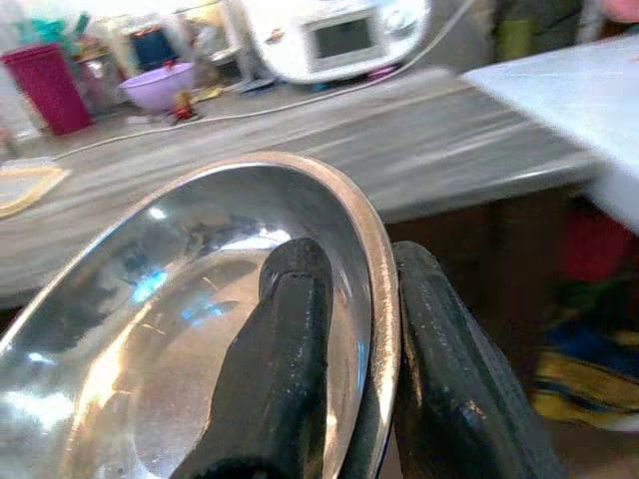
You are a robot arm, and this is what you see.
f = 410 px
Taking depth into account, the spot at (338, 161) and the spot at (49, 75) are six hundred seventy-three millimetres apart.
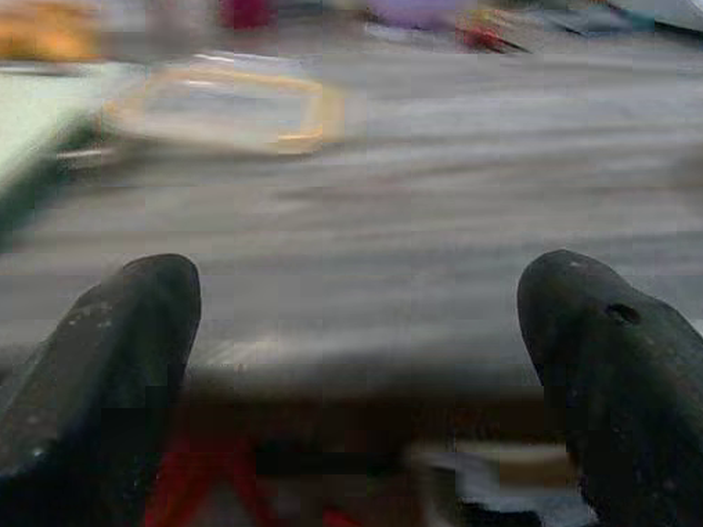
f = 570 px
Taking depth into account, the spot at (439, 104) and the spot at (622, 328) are two hundred eighty-one millimetres apart.
